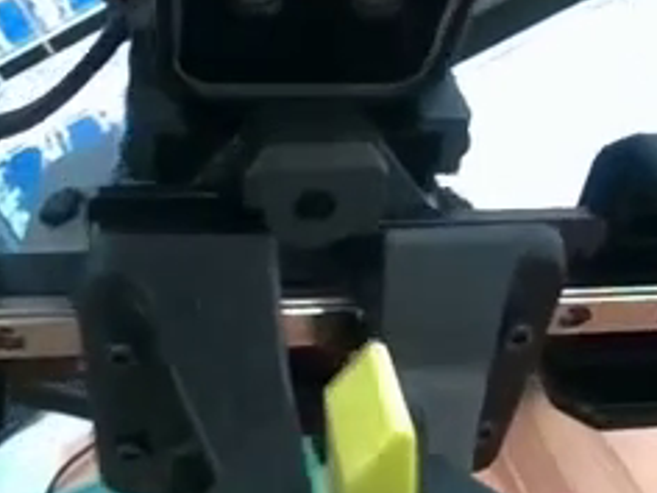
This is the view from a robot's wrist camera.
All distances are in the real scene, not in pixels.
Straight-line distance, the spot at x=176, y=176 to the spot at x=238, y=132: 0.013 meters.
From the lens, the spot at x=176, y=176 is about 0.153 meters away.
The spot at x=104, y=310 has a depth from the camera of 0.138 meters.
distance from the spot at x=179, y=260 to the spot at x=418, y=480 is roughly 0.061 meters
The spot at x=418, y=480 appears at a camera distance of 0.096 meters.
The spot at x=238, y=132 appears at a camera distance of 0.153 meters.
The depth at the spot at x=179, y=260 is 0.141 meters.
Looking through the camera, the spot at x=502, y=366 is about 0.148 meters away.
